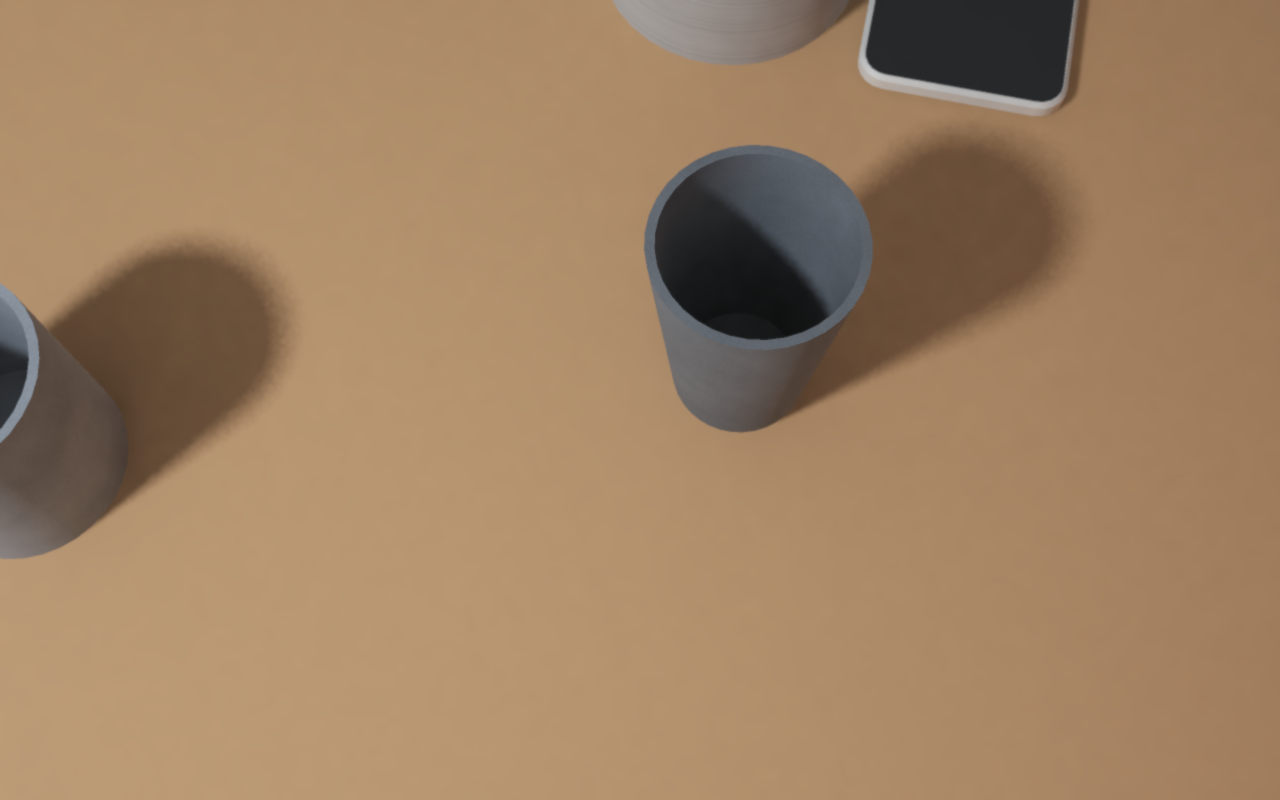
* **the spot at pixel (1149, 292) ↔ the cup at pixel (753, 278) distance (mm):** 145
* **the cup at pixel (753, 278) depth (from camera) (mm):** 490
* **the spot at pixel (1096, 267) z-depth (mm):** 521
